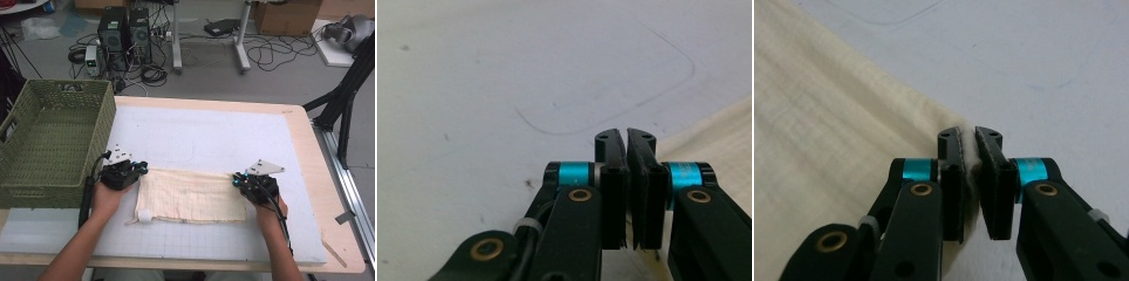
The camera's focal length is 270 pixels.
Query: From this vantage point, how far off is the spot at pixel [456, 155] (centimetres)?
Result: 15.4 centimetres.
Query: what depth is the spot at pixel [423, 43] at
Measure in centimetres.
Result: 22.2 centimetres.
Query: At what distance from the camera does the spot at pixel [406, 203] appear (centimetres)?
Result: 13.7 centimetres.
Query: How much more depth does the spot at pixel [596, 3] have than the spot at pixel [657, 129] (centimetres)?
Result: 10.8 centimetres.
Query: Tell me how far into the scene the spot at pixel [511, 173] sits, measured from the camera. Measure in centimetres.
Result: 14.6 centimetres.
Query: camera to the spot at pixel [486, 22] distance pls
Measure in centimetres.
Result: 24.5 centimetres.
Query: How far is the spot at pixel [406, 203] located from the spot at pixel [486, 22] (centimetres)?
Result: 17.2 centimetres.
